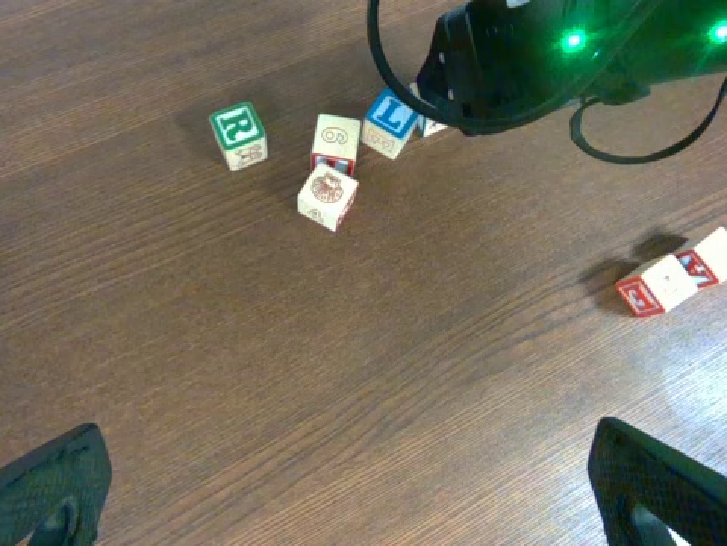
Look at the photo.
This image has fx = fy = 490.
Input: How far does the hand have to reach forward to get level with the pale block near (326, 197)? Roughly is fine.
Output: About 240 millimetres.
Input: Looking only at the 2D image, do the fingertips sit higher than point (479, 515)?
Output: Yes.
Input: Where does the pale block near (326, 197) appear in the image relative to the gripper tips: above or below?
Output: The pale block near (326, 197) appears above the gripper tips in the image.
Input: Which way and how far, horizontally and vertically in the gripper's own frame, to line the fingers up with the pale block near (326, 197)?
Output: Shift 17 millimetres left and 25 millimetres down.
